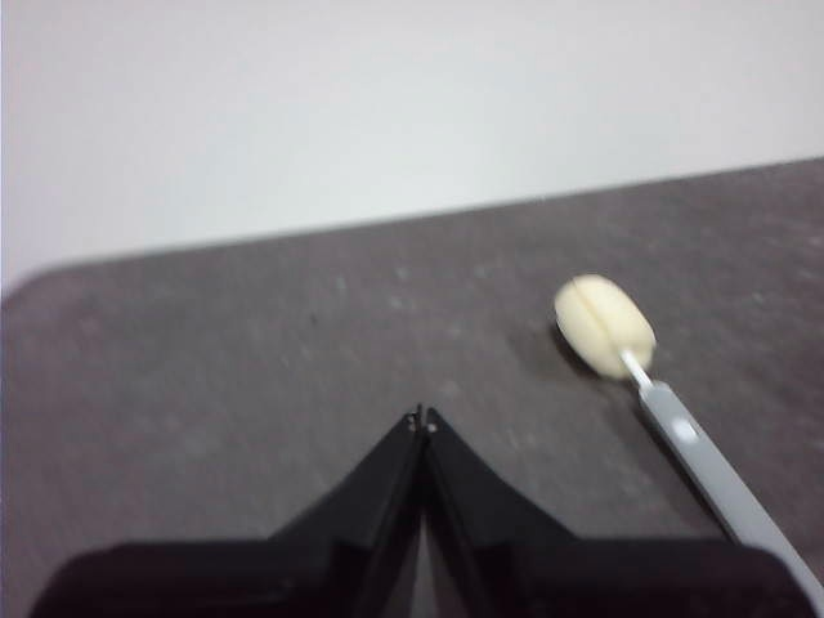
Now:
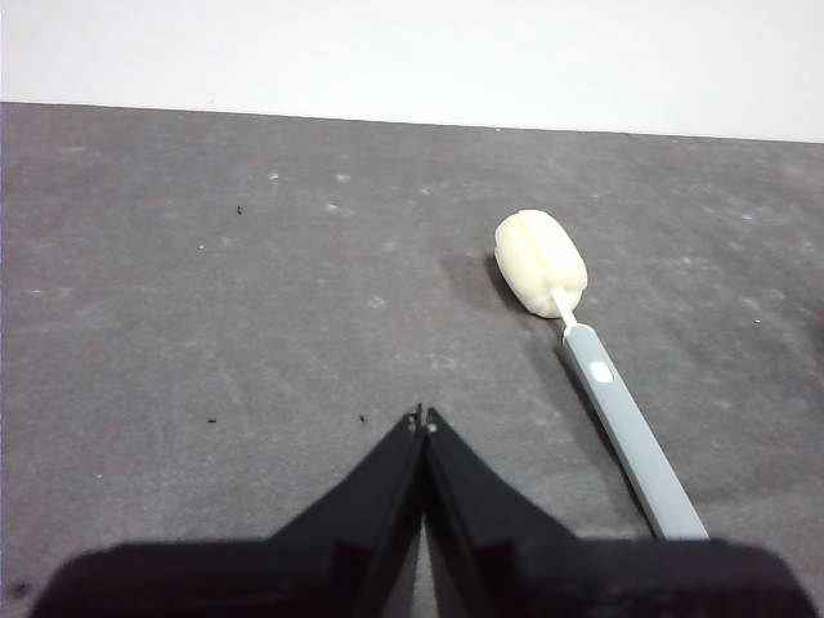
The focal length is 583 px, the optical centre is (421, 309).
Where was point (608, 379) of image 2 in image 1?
[693, 437]
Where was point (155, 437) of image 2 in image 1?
hidden
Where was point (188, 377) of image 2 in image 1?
[287, 488]
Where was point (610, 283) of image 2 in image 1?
[682, 335]
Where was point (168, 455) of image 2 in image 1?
hidden
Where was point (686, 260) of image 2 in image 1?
[758, 298]
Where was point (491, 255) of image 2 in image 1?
[554, 325]
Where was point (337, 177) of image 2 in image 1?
[399, 274]
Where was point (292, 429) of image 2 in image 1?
hidden
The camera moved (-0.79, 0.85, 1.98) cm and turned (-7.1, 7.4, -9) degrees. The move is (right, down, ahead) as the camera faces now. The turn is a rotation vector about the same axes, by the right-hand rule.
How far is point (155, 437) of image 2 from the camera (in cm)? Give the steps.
In image 1: hidden, so can't triangulate
Depth ~ 27.3 cm
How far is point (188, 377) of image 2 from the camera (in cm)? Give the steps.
In image 1: (287, 488)
Lens distortion: small
With the camera's turn undone = (287, 488) rotated by (7.1, -7.4, 9) degrees = (189, 388)
Parallax in y = 388 - 377 = 11 px
Pixels from centre = 388 - 309 = 79 px
Depth = (focal length * move down - pixels from centre * move ahead) / parallax = (583 * 0.85 - 79 * 1.98) / 11 = (495.55 - 156.42) / 11 = 339.13 / 11 = 30.8 cm
